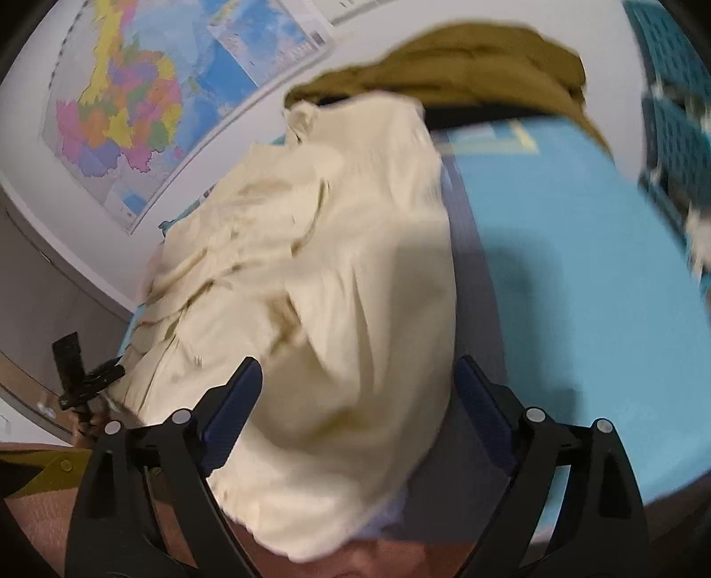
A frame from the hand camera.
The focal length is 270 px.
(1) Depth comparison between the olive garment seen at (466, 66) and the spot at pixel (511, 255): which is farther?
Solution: the olive garment seen at (466, 66)
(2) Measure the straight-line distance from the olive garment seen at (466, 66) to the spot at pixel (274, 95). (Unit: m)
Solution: 0.352 meters
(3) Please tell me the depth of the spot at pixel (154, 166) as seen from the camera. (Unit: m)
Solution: 0.531 meters
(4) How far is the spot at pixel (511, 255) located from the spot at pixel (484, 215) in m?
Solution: 0.042 meters
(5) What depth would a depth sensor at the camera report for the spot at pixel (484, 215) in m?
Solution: 0.180 meters
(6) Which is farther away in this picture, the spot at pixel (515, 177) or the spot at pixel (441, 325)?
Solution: the spot at pixel (515, 177)
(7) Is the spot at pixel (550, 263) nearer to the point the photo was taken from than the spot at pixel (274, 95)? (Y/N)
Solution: Y
